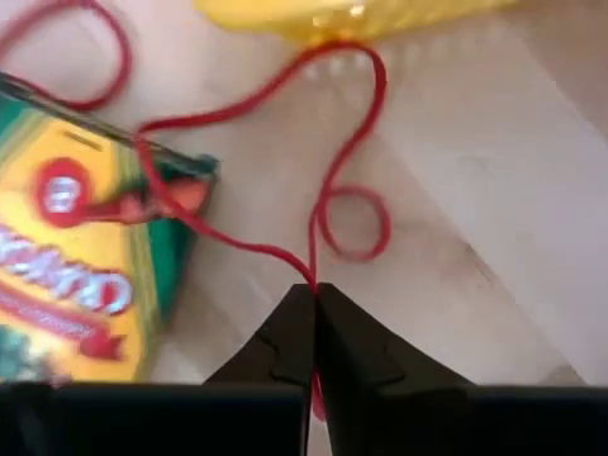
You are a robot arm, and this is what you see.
The surface at x=238, y=359 closer than the surface at x=274, y=302? Return a boolean.
true
Could you estimate how far the surface at x=31, y=67 is from the camera in inches? Number only.
4.5
how far away is the surface at x=438, y=303 from the camera in this shot
Use inches. Number only.
4.8
Guess how far the surface at x=71, y=39 is from the lens. Use inches. Number only.
4.5
Depth reading at the surface at x=302, y=105 in inches? Number only.
4.5
